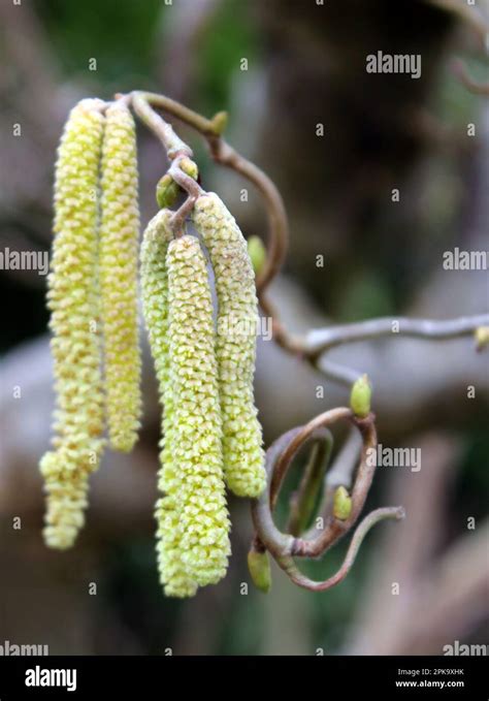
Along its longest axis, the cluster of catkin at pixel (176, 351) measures 6.1 cm.
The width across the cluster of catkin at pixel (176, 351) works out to 2.5 cm.
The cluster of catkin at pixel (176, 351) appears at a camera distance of 15.2 cm.
